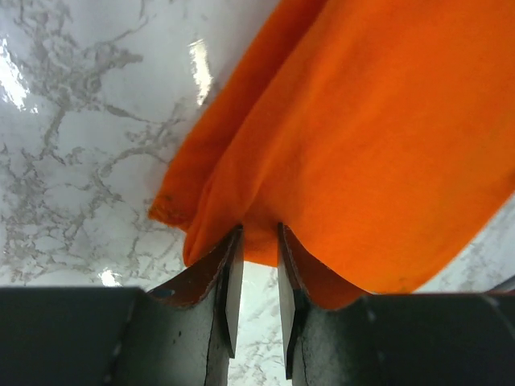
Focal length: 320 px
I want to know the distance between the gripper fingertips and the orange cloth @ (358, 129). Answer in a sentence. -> It measures 70 mm.
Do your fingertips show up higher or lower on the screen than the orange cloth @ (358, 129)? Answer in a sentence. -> In the picture, the fingertips appear lower than the orange cloth @ (358, 129).
